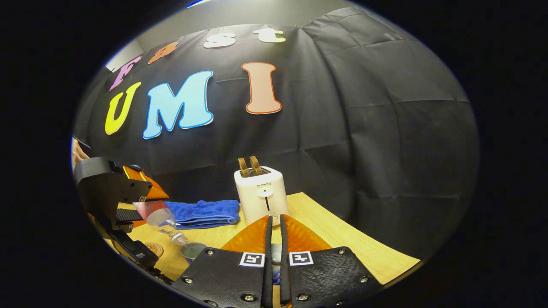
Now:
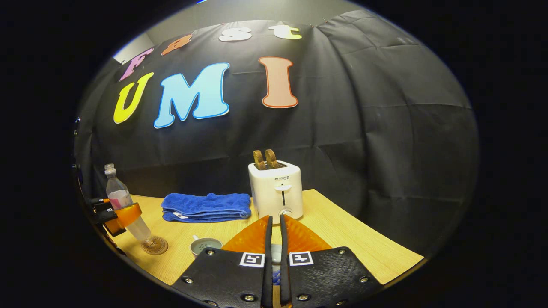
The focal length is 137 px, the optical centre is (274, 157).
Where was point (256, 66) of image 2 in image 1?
[239, 73]
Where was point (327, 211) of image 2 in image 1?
[314, 214]
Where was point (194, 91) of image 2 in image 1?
[179, 101]
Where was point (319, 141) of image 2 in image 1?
[304, 145]
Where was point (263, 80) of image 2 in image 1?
[246, 86]
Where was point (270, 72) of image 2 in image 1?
[253, 78]
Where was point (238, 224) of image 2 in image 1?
[227, 230]
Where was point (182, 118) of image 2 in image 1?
[169, 128]
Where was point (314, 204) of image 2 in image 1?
[301, 208]
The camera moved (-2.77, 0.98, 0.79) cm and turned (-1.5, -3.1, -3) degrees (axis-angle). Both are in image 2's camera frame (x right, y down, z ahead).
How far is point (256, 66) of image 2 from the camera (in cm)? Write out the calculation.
In image 1: (239, 73)
Lens distortion: too large to triangulate
Depth ≈ 49.8 cm
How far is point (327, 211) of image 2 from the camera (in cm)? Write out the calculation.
In image 1: (314, 214)
Lens distortion: too large to triangulate
Depth ≈ 35.5 cm
